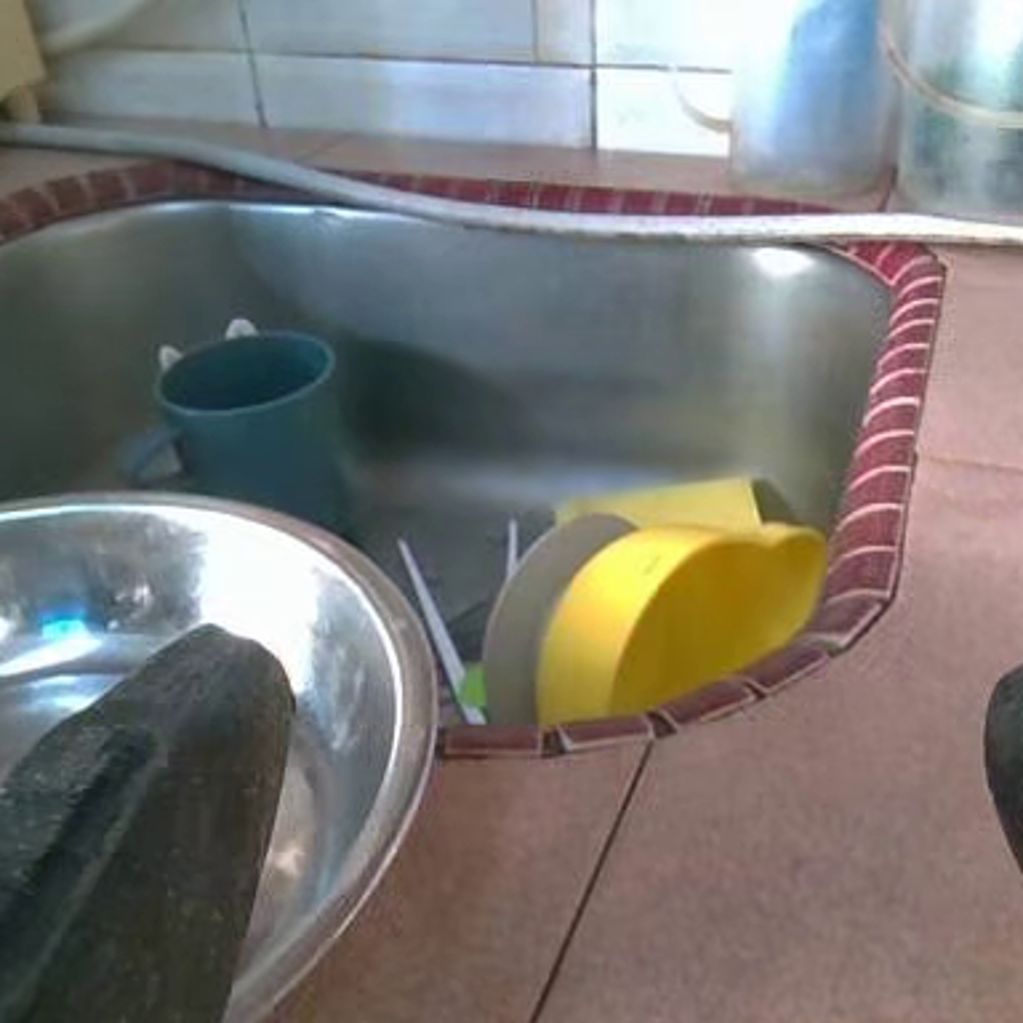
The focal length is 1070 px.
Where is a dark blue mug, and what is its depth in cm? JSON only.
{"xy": [233, 424], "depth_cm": 46.4}
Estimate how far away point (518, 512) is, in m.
0.549
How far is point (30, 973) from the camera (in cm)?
5.7
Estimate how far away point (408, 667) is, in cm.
17.5
